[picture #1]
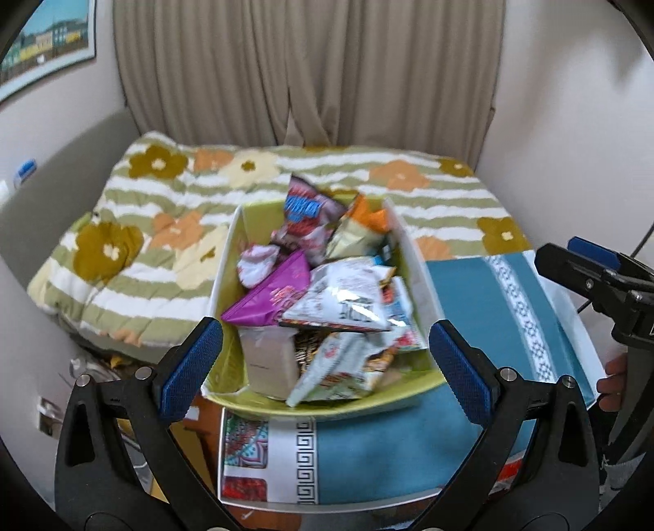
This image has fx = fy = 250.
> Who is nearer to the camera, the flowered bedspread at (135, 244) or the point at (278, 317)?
The point at (278, 317)
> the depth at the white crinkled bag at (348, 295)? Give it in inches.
10.2 inches
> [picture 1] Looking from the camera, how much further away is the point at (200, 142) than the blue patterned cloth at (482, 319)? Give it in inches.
32.9 inches
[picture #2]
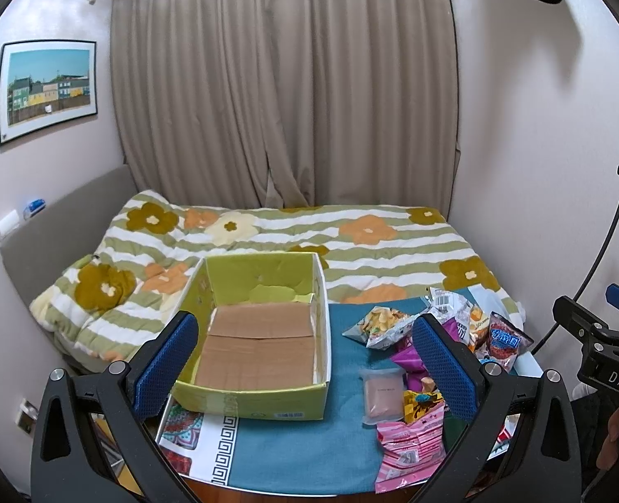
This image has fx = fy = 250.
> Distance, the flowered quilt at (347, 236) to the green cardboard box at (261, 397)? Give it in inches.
40.1 inches
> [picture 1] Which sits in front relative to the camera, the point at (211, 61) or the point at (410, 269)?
The point at (410, 269)
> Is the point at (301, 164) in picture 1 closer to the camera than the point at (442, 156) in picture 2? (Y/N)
Y
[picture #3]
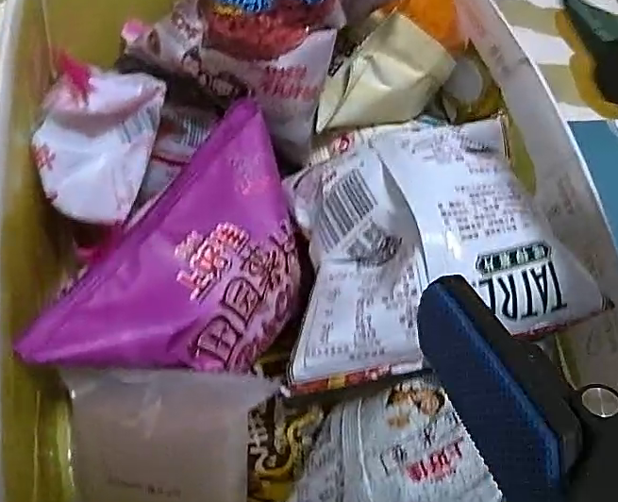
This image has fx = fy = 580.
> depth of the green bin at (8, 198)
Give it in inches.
7.2 inches
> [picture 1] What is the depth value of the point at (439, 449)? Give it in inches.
9.9 inches
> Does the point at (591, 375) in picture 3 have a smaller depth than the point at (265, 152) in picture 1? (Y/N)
Y
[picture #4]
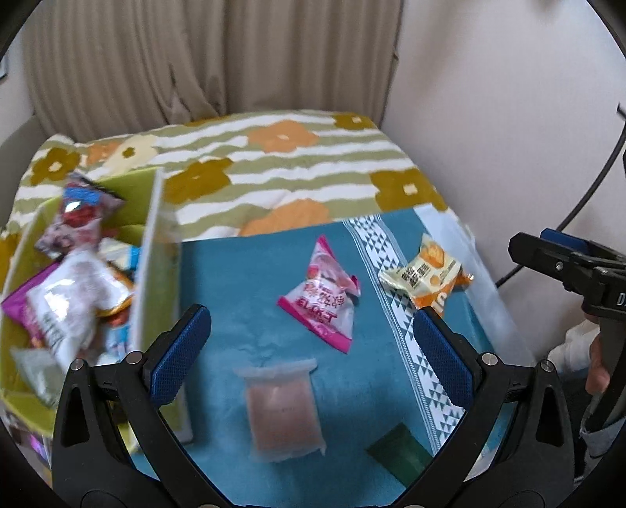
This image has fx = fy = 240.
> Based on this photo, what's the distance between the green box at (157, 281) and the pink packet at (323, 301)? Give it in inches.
7.2 inches
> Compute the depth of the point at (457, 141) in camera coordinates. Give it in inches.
31.7 inches
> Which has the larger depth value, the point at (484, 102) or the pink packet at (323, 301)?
The point at (484, 102)
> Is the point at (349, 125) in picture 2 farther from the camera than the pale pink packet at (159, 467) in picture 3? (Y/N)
Y
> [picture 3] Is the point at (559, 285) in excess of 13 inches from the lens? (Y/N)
N
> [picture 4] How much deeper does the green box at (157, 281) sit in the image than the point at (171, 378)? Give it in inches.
5.3 inches
